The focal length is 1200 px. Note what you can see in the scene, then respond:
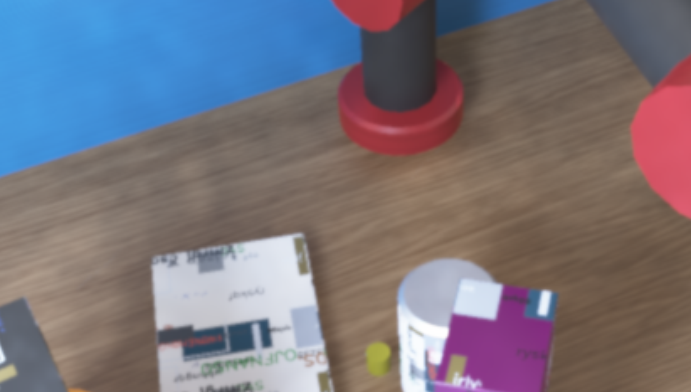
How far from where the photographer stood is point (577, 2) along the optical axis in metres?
1.27

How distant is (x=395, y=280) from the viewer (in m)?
1.01

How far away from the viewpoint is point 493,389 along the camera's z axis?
719 millimetres

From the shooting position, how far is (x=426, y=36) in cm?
106.3

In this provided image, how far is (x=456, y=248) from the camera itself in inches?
40.81

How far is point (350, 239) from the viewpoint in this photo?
105.1cm

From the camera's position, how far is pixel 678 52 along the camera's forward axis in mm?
642

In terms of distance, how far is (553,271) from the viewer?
1011 mm

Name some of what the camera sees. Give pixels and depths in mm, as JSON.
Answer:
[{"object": "cap", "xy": [379, 359], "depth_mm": 934}, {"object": "book", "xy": [246, 337], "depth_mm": 954}]
